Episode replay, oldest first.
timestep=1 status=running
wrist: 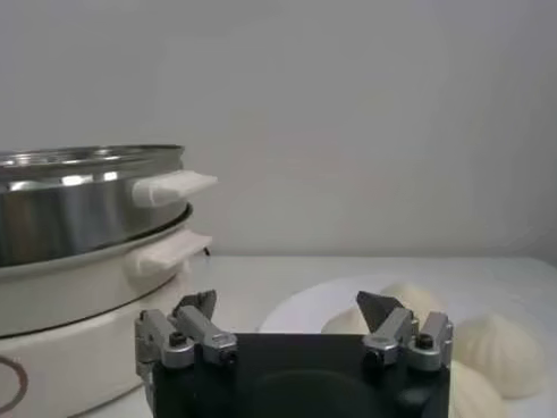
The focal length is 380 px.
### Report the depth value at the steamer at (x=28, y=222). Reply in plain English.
The camera is 26.0 centimeters from the steamer at (x=28, y=222).

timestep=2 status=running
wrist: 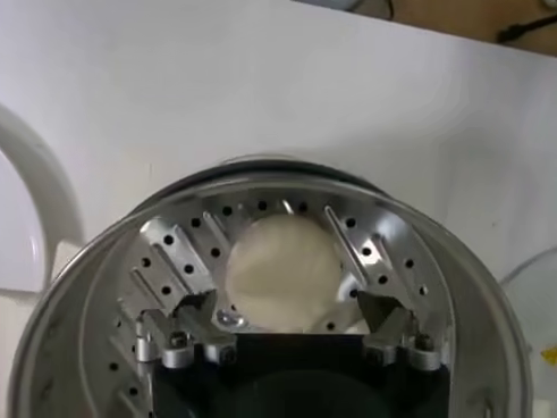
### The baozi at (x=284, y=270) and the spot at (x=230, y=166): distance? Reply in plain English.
That's roughly 7.5 centimeters.

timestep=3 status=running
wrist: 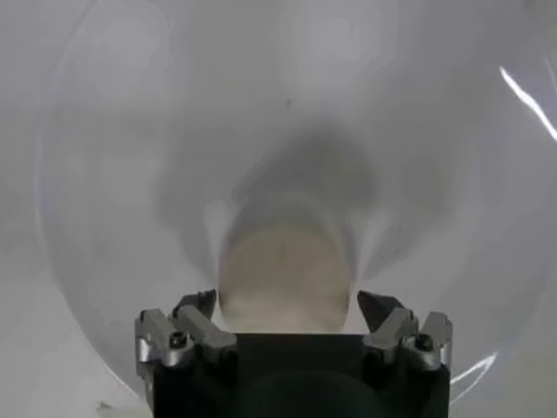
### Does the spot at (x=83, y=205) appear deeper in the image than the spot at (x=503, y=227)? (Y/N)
N

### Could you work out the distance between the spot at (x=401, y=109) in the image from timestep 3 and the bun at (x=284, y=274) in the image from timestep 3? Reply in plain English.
It comes to 13.1 centimeters.

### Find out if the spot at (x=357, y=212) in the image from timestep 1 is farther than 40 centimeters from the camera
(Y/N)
Y

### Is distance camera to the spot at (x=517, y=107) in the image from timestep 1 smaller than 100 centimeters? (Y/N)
Y

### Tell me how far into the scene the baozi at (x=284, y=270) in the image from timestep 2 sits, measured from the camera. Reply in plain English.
It's roughly 23.0 centimeters from the lens.

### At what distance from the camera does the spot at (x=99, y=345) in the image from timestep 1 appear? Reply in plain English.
Roughly 31.1 centimeters.

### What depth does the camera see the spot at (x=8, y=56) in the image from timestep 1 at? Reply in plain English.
71.2 centimeters, roughly.

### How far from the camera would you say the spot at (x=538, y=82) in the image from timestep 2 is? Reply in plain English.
It's roughly 42.2 centimeters from the lens.

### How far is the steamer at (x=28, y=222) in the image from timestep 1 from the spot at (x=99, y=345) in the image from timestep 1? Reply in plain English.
Just about 12.0 centimeters.

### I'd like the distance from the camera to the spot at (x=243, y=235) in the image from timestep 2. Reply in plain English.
25.4 centimeters, roughly.

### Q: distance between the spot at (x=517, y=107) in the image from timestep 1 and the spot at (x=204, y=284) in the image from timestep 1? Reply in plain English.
Roughly 55.4 centimeters in a straight line.

